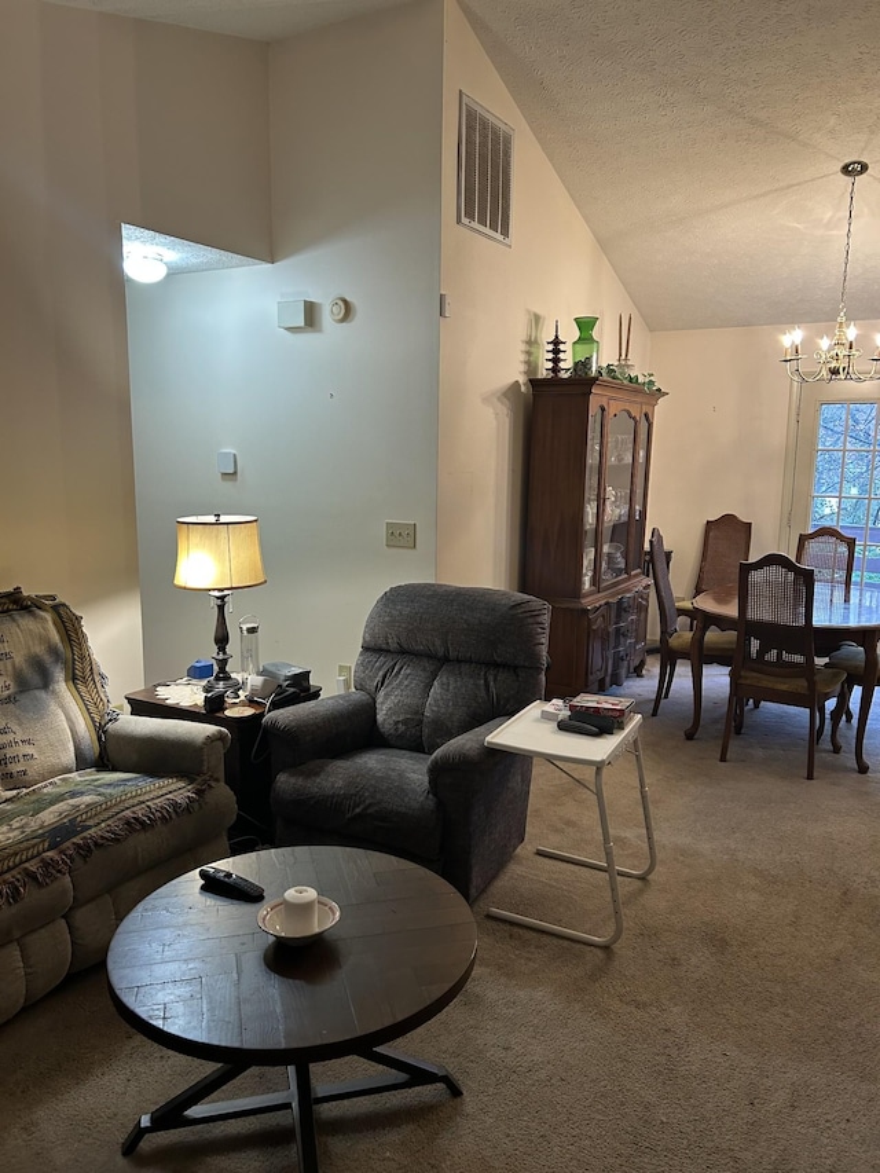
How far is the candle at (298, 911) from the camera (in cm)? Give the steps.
Edge pixels: (300, 886), (300, 937)
Real size across the line of sight ≈ 10.3 cm
Apparent size = 937 − 886 = 51 px
Focal length ≈ 850 px
Depth = focal length × real size / apparent size = 850 × 10.3 / 51 = 171.7 cm
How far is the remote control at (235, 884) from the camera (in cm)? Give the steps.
Edge pixels: (198, 875), (264, 897)
Real size across the line of sight ≈ 15.6 cm
Apparent size = √((264 − 198)² + (897 − 875)²) = 70 px
Depth = focal length × real size / apparent size = 850 × 15.6 / 70 = 189.4 cm
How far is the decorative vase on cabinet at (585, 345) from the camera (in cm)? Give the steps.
Edge pixels: (585, 315), (585, 374)
Real size across the line of sight ≈ 31.3 cm
Apparent size = 374 − 315 = 59 px
Depth = focal length × real size / apparent size = 850 × 31.3 / 59 = 450.9 cm
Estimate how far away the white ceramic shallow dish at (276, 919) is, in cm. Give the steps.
Edge pixels: (257, 923), (340, 918)
Real size across the line of sight ≈ 17.1 cm
Apparent size = √((340 − 257)² + (923 − 918)²) = 83 px
Depth = focal length × real size / apparent size = 850 × 17.1 / 83 = 175.1 cm
